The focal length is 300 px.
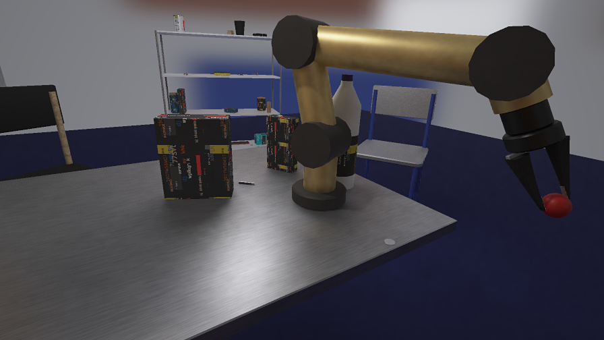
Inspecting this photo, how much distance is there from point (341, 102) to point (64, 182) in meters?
0.80

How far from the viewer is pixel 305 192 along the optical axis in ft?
2.44

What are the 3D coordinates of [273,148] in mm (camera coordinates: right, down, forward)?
(-93, -71, 967)

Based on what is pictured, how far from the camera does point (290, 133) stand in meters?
0.92

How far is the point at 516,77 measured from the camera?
0.45 m

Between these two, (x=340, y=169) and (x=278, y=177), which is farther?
(x=278, y=177)

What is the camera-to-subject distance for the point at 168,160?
725 millimetres

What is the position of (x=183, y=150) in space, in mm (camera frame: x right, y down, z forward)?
(-284, -48, 720)

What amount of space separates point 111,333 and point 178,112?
2.16 meters

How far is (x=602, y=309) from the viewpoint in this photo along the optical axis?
52.46 inches

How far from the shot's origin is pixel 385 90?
207.9 centimetres

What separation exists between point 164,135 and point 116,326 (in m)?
0.42

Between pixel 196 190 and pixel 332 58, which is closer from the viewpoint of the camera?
pixel 332 58

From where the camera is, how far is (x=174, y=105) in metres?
2.28

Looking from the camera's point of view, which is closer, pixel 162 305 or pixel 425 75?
pixel 162 305

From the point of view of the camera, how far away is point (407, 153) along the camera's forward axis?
191.9 centimetres

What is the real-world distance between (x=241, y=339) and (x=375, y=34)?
1.12 metres
